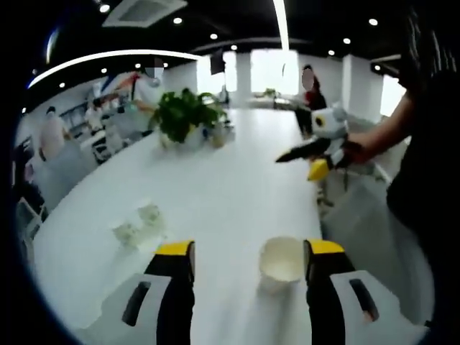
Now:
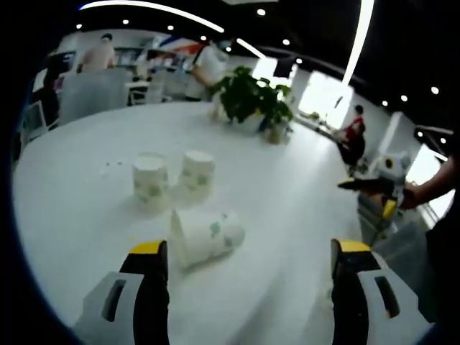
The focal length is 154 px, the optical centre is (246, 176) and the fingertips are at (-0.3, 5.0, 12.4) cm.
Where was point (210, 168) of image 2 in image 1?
[153, 207]
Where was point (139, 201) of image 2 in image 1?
[123, 247]
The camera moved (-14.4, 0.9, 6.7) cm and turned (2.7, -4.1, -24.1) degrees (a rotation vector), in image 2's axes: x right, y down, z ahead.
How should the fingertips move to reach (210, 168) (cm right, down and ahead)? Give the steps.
Same point in image 1: (153, 207)
Lens distortion: too large to triangulate
Depth ≈ 24.6 cm
Right of the camera ≈ -5.9 cm
Down from the camera ≈ -1.3 cm
From the fingertips = (right, down, depth) - fingertips = (-5.9, -1.3, 24.6) - (-0.3, 5.0, 12.4) = (-5.6, -6.3, 12.2) cm
Between the fingers? no
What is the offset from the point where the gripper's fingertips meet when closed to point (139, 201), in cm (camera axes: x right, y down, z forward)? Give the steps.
Same point in image 1: (123, 247)
Lens distortion: too large to triangulate
Depth ≈ 19.4 cm
Right of the camera ≈ -16.6 cm
Down from the camera ≈ 3.9 cm
From the fingertips = (right, down, depth) - fingertips = (-16.6, 3.9, 19.4) - (-0.3, 5.0, 12.4) = (-16.3, -1.1, 7.0) cm
Between the fingers? no
